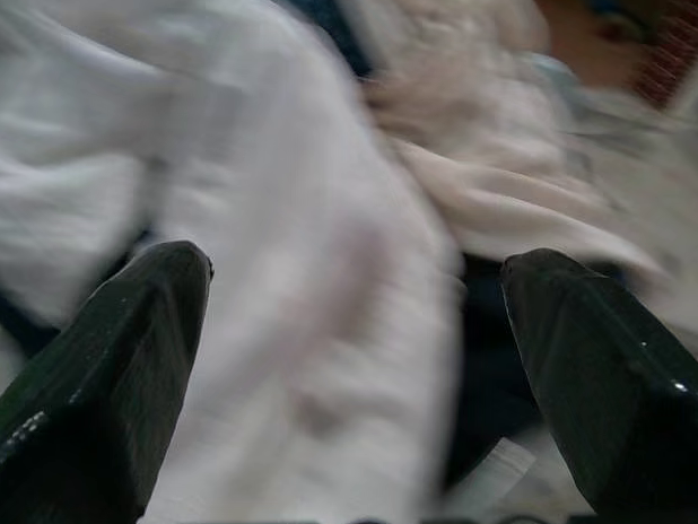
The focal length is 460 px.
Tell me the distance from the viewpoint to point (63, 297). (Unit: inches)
8.5 in
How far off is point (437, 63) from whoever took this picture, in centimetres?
26.8 cm
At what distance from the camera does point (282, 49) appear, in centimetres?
19.4 cm
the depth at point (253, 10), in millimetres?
207 mm
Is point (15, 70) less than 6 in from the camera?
No
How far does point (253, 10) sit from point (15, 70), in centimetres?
12.0 cm
